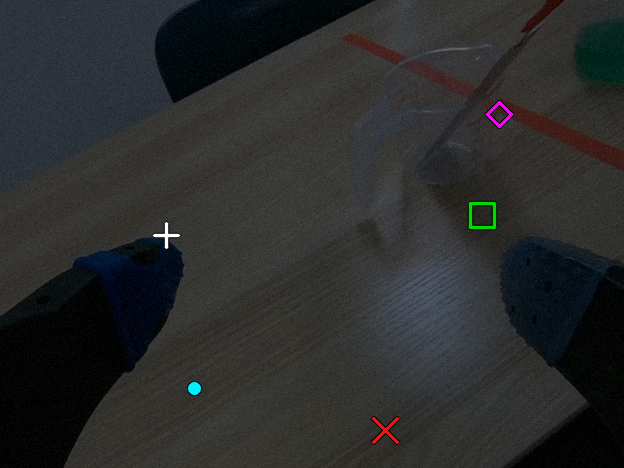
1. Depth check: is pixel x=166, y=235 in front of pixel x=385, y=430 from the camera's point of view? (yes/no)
no
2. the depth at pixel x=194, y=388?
~29.7 centimeters
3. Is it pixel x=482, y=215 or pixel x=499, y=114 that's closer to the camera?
pixel x=482, y=215
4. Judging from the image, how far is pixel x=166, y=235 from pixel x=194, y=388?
~17.5 centimeters
